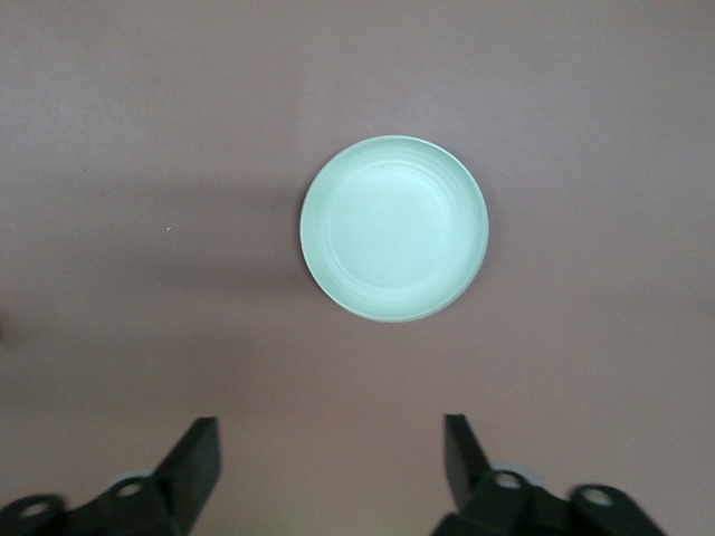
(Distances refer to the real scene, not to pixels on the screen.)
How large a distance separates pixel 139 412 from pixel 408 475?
398 mm

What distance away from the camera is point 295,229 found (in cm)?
54.4

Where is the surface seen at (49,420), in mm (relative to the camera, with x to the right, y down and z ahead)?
(-453, 220, 624)

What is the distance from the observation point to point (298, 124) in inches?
20.27

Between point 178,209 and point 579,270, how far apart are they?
514 millimetres

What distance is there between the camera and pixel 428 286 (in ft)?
1.791

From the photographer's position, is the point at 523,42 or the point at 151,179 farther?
the point at 151,179

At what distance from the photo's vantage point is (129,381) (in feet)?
1.978

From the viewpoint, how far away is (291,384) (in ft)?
1.954

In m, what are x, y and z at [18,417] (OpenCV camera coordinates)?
(-0.498, 0.215, 0.624)

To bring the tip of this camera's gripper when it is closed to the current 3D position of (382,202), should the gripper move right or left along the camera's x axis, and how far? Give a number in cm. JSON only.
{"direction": "right", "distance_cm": 3.8}

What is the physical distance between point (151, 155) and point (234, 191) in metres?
0.109

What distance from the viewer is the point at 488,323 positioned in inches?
22.35

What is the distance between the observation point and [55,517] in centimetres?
9.8

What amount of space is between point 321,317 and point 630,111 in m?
0.450

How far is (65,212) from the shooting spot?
1.795 ft

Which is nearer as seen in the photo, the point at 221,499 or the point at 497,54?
the point at 497,54

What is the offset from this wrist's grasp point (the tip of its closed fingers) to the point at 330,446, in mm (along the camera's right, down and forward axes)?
(-33, 193, 453)

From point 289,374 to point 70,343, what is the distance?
1.007 ft

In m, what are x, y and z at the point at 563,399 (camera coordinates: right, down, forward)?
(0.279, 0.178, 0.590)

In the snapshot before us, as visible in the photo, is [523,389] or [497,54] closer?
[497,54]

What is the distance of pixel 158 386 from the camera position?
603 millimetres

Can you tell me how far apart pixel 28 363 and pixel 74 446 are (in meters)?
0.140

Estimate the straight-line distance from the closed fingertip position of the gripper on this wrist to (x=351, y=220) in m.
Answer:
0.390

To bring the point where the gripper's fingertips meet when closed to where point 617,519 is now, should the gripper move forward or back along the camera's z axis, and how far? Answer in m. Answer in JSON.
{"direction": "back", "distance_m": 0.073}

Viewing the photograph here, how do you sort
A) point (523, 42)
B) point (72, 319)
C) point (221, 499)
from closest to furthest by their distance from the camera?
1. point (523, 42)
2. point (72, 319)
3. point (221, 499)

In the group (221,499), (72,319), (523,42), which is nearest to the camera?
(523,42)
